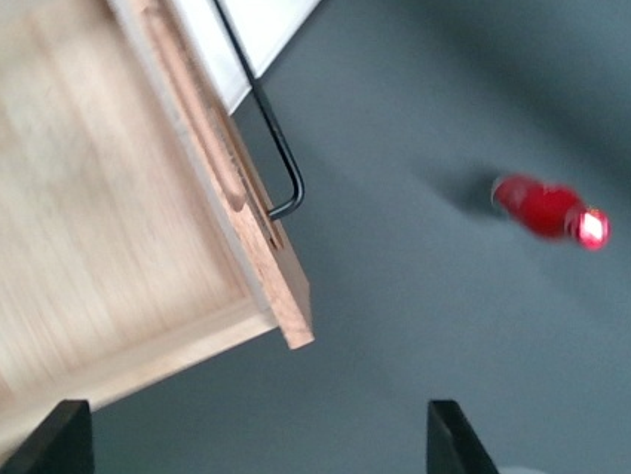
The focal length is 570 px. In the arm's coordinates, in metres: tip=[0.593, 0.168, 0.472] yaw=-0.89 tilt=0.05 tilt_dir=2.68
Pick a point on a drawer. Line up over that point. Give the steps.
Drawer: at (42, 229)
Where the gripper would land: (300, 197)
Gap right in the picture ≈ -0.196 m
Gap up in the picture ≈ 0.002 m
Picture right, in the arm's axes = (cos(yaw), sin(yaw)) = (cos(-0.89), sin(-0.89)) = (0.629, -0.777)
Picture up, in the arm's axes = (-sin(yaw), cos(yaw)) = (0.777, 0.629)
Move = gap right * picture right + gap up * picture up = -0.196 * (0.629, -0.777) + 0.002 * (0.777, 0.629) = (-0.122, 0.154) m
New position = tip + move = (0.593, 0.168) + (-0.122, 0.154) = (0.471, 0.322) m
Length of the move = sqrt((-0.122)^2 + 0.154^2) = 0.196 m
Lined up before moving (within 0.02 m)? 0.196 >= 0.02, so no
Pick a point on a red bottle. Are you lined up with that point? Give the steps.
Red bottle: at (551, 210)
Where the gripper would land: (300, 197)
Gap right in the picture ≈ 0.223 m
Gap up in the picture ≈ 0.001 m
Picture right, in the arm's axes = (cos(yaw), sin(yaw)) = (cos(-0.89), sin(-0.89)) = (0.629, -0.777)
Picture up, in the arm's axes = (-sin(yaw), cos(yaw)) = (0.777, 0.629)
Move = gap right * picture right + gap up * picture up = 0.223 * (0.629, -0.777) + 0.001 * (0.777, 0.629) = (0.141, -0.173) m
New position = tip + move = (0.593, 0.168) + (0.141, -0.173) = (0.734, -0.005) m
Length of the move = sqrt(0.141^2 + (-0.173)^2) = 0.223 m
Lined up (within 0.02 m)? 0.223 >= 0.02, so no
